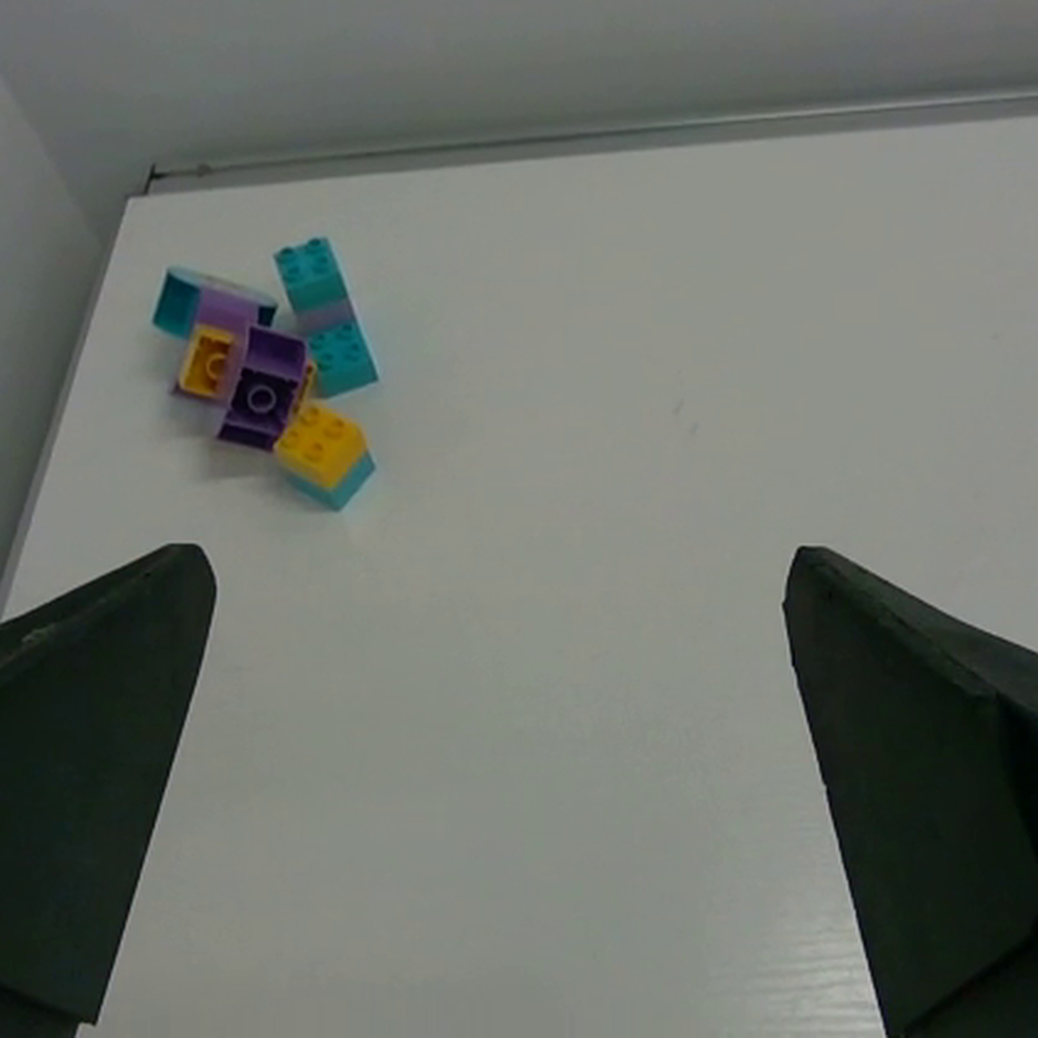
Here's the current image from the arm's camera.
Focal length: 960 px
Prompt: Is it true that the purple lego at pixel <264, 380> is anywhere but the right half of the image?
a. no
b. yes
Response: b

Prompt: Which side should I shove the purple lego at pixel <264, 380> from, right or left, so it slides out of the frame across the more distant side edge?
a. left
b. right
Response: a

